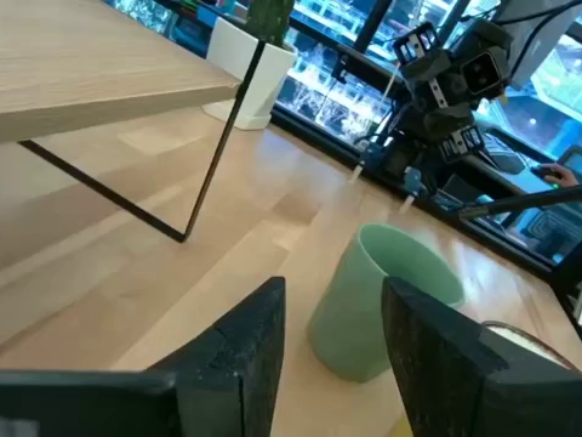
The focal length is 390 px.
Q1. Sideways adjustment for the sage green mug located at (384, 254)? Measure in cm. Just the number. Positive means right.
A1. 6.5

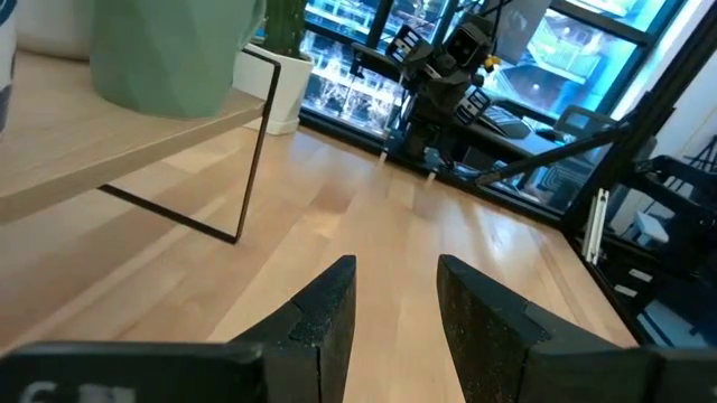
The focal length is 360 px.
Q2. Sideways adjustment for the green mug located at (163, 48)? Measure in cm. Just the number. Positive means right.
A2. -11.5

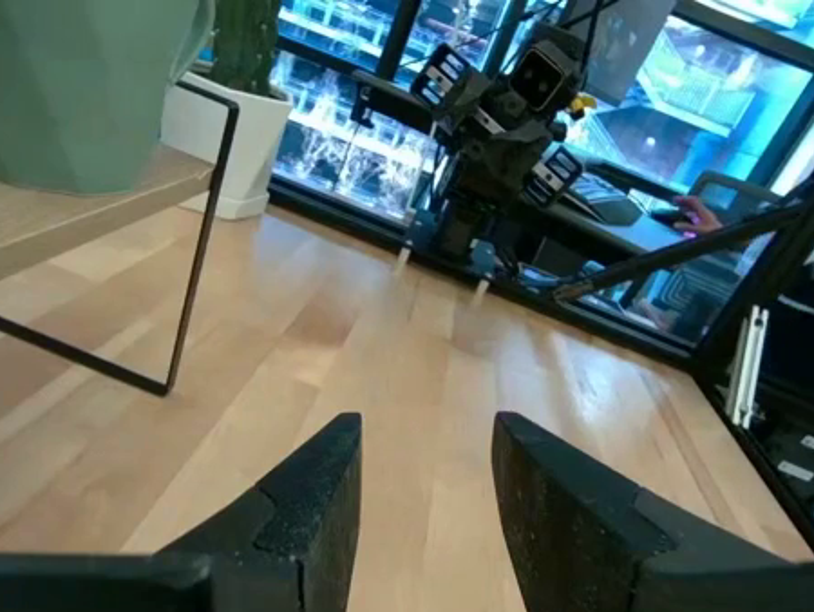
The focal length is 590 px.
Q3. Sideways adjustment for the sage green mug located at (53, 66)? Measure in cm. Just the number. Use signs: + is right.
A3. -11.3

